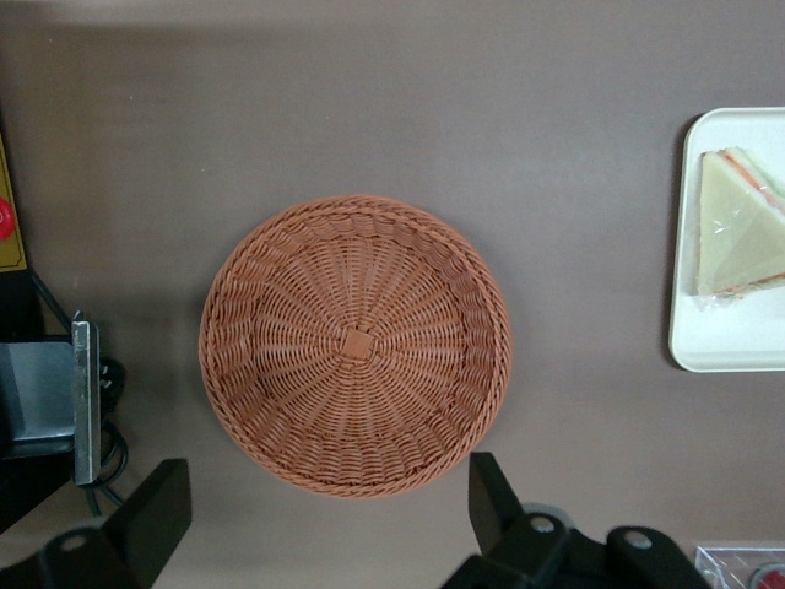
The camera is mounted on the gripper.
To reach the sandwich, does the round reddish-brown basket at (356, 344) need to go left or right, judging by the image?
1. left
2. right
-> 2.
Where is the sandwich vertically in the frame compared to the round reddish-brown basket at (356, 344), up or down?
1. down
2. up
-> 2.
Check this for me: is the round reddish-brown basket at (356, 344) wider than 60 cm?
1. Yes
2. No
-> 2.
